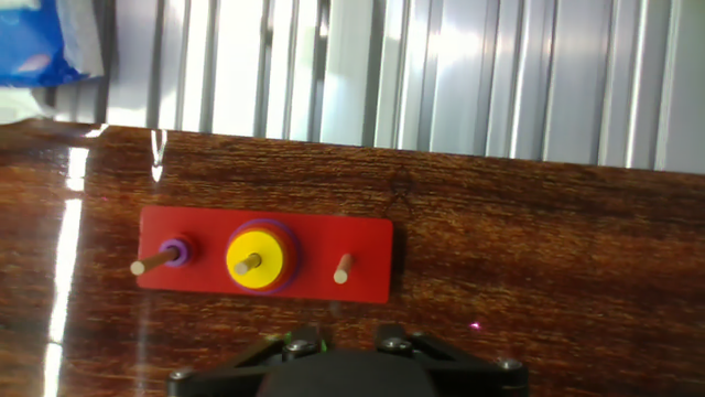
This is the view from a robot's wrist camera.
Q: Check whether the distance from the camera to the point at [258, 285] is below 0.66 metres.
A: yep
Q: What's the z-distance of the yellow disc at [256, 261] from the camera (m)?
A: 0.31
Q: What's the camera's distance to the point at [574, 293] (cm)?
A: 34
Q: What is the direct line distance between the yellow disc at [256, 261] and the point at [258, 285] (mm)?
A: 17
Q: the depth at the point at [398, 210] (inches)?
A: 14
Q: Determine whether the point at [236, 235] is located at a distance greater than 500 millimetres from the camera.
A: nope
